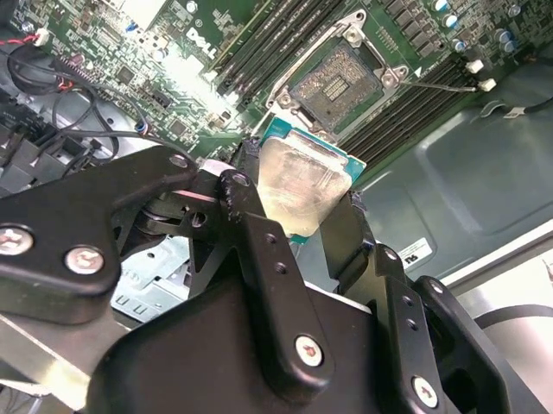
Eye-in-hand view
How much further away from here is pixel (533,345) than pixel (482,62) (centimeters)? 5.4
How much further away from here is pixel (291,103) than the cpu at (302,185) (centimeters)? 13.9
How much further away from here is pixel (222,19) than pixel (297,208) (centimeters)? 10.1
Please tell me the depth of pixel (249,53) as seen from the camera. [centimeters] 26.5
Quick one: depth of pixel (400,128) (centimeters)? 29.8
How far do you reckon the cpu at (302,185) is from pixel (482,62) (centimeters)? 21.1
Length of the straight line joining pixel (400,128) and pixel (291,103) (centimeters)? 9.8
